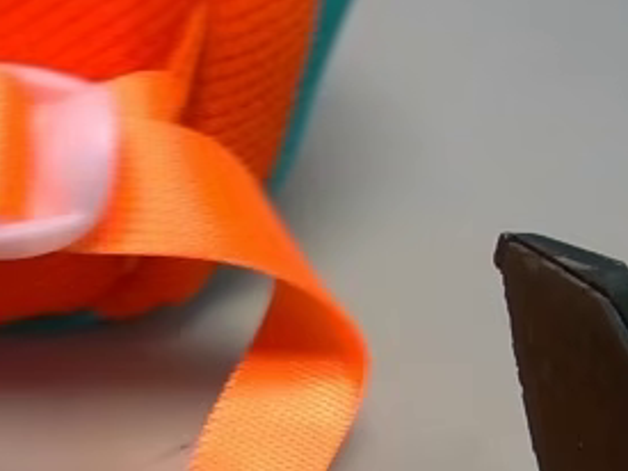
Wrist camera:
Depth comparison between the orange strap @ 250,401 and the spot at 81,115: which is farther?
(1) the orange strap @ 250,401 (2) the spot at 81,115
1
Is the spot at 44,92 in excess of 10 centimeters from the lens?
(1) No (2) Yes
2
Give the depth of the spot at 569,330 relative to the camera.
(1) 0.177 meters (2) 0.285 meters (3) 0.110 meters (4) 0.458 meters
3
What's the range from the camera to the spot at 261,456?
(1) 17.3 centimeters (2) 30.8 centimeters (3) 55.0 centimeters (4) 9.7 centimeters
1
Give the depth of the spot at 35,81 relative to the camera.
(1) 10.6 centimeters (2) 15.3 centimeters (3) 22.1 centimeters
2
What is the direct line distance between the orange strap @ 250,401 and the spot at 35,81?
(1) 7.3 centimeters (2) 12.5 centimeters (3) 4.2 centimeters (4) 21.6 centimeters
1
